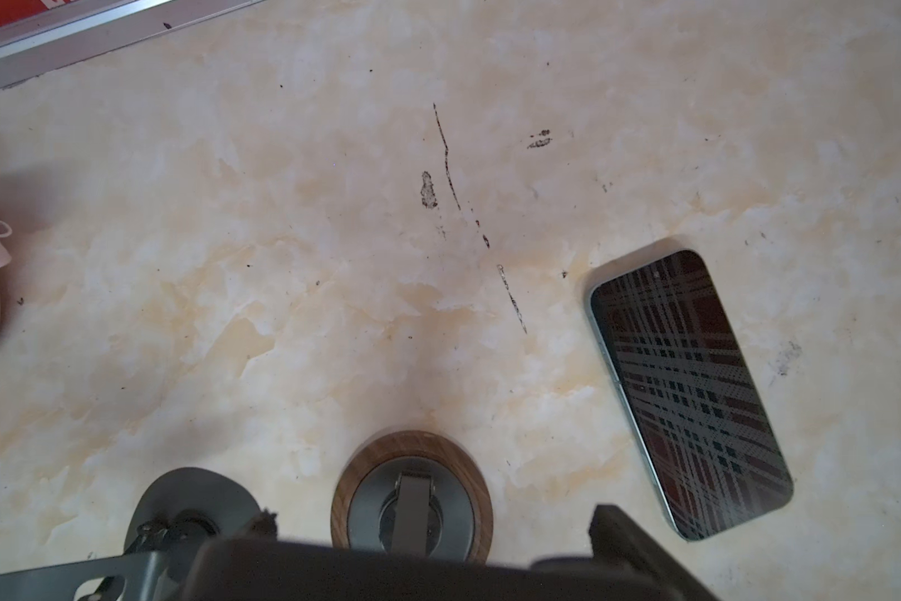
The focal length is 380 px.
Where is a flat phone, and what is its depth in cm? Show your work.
Position in the image: (686, 393)
Edges: (626, 414), (747, 367)
Span in pixels = sqrt((747 - 626)**2 + (414 - 367)**2) = 130 px
Physical span ~ 7.3 cm
Distance from the camera = focal length * physical span / span in pixels = 380 * 7.3 / 130 = 21.3 cm
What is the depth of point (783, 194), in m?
0.226
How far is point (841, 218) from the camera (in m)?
0.225
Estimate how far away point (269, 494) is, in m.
0.223
